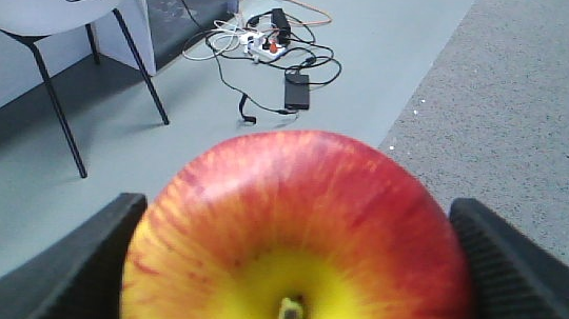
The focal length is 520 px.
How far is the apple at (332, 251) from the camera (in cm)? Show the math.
Actual size: about 6.3 cm
Opposite edges: (129, 251), (462, 251)
Size in pixels = 462 - 129 = 333 px
Depth = focal length * actual size / size in pixels = 520 * 6.3 / 333 = 9.8 cm
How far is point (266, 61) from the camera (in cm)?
228.4
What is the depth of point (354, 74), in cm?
226.2
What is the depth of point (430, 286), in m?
0.092
